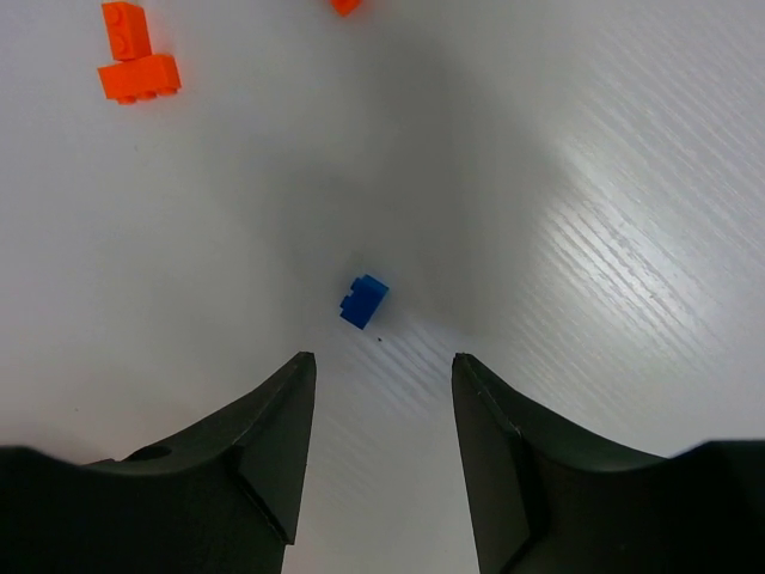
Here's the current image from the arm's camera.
the small blue lego at pixel [360, 305] end-to-end length	0.017m.
the small blue lego at pixel [360, 305] / the orange lego at pixel [121, 38] distance	0.112m.
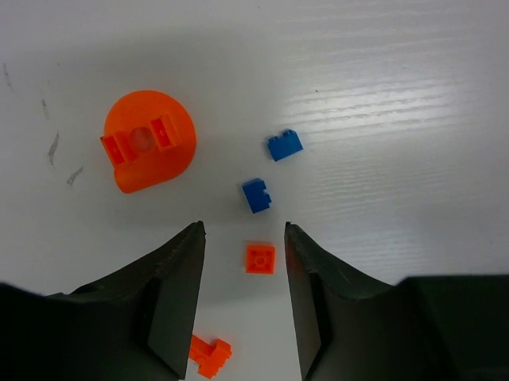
the orange lego at pixel [149, 139] / the blue brick at pixel [258, 200] distance	0.063m.
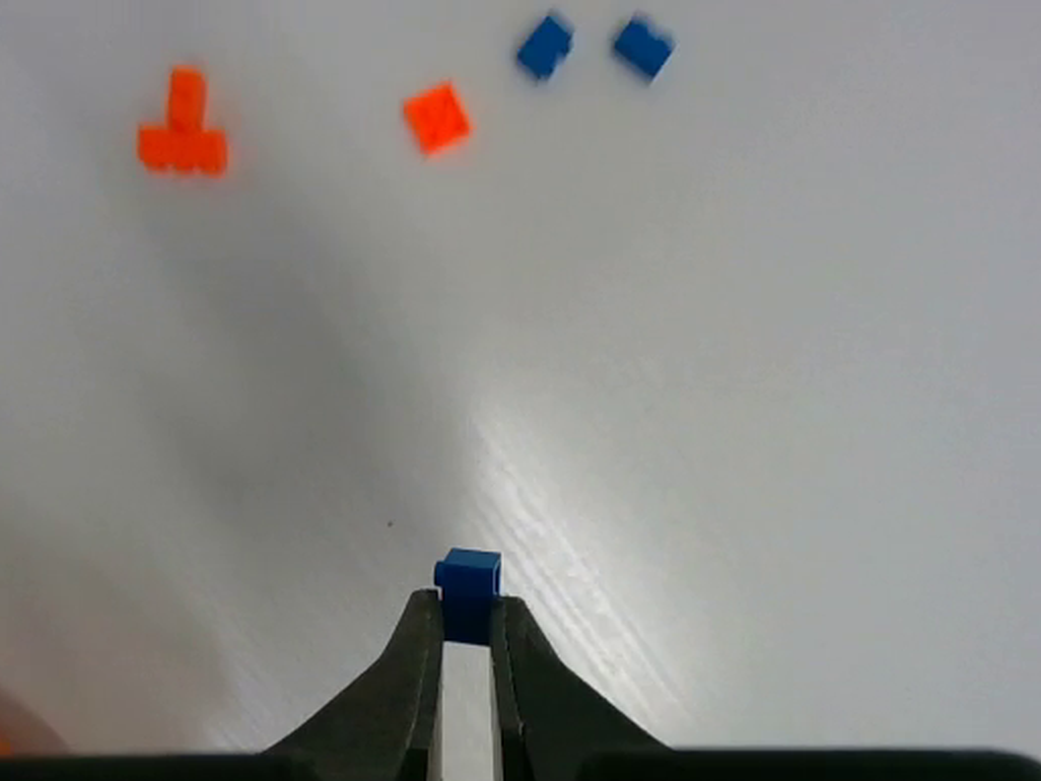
the small blue lego at pixel [546, 45] / the orange lego at pixel [435, 116] distance	0.039m.
